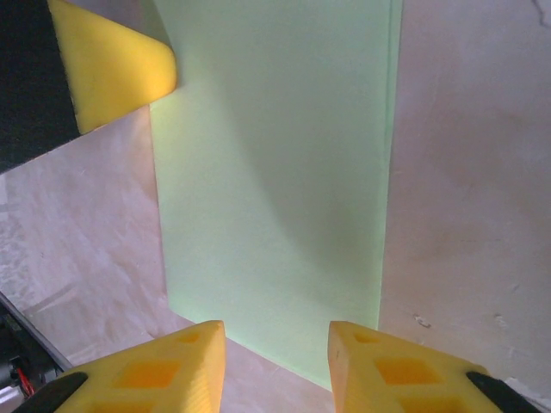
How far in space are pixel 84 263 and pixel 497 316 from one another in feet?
0.720

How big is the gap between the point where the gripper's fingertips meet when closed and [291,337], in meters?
0.023

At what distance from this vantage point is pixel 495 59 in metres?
0.065

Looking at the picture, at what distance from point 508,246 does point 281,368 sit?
0.085 metres

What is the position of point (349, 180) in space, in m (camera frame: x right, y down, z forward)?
(0.020, -0.008, 0.090)

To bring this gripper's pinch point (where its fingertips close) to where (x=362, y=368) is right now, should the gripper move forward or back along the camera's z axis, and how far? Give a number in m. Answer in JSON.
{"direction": "back", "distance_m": 0.028}

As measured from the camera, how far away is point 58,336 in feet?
0.922

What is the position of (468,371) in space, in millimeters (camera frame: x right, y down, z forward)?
(37, 31, 64)

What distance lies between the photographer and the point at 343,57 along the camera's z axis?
84 millimetres

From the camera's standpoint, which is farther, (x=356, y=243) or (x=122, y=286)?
(x=122, y=286)

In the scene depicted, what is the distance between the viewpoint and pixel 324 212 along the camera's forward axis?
3.80 inches

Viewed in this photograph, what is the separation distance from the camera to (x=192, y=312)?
149 mm

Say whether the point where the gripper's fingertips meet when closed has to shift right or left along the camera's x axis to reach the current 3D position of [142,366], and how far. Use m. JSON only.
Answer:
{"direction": "left", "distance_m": 0.028}

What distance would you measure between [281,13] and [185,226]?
0.281 feet

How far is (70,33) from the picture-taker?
0.292 feet

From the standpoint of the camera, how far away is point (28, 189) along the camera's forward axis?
0.251m

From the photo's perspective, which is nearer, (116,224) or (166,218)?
(166,218)

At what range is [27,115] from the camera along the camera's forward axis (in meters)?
0.091

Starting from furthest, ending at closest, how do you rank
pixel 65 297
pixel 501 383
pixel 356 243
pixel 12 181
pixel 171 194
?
pixel 12 181 > pixel 65 297 > pixel 171 194 > pixel 356 243 > pixel 501 383

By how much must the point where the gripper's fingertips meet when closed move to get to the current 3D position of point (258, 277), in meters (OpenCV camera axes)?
(-0.007, -0.012, 0.025)

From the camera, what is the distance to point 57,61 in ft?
0.295

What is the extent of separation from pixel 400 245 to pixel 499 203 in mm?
24

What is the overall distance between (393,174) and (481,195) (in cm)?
1.9

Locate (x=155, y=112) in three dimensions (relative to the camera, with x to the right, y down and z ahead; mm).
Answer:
(-48, -39, 135)

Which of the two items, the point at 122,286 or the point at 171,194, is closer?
the point at 171,194

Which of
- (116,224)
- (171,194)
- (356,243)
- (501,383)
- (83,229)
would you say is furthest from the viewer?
(83,229)

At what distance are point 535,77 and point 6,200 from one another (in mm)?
365
